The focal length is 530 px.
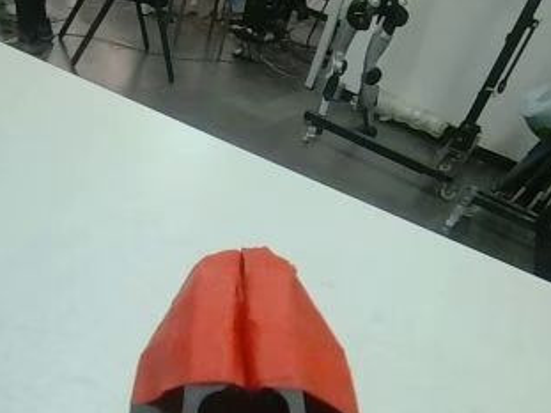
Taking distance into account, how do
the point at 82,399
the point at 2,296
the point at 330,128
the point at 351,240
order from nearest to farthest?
the point at 82,399 → the point at 2,296 → the point at 351,240 → the point at 330,128

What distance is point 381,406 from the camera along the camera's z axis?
31.4cm

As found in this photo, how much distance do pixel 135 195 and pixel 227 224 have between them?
0.08 m

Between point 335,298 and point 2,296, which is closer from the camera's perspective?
point 2,296

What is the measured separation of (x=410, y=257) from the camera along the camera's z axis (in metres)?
0.50

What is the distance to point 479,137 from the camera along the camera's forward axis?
2725mm

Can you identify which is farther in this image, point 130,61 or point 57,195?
point 130,61

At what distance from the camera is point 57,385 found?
256mm

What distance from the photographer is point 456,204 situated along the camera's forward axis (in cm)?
252.2

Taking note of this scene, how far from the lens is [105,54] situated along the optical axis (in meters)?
2.92

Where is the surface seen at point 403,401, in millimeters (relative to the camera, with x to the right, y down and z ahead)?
(81, 122, 323)

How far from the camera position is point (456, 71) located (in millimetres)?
2976

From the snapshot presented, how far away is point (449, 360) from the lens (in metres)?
0.38

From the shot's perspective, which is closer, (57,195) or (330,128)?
(57,195)

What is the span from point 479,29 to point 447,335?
109.69 inches

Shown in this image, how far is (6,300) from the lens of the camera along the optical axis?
11.79 inches

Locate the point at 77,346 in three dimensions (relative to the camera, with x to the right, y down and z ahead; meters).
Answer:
(-0.112, 0.078, 0.284)

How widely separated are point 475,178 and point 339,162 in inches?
29.91

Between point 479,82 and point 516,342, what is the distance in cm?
274.5

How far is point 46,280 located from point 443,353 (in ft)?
0.92

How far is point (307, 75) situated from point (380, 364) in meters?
3.54

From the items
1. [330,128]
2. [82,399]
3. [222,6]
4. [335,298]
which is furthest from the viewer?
[222,6]

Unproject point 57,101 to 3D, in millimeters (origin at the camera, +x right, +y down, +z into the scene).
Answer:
(-230, -109, 575)
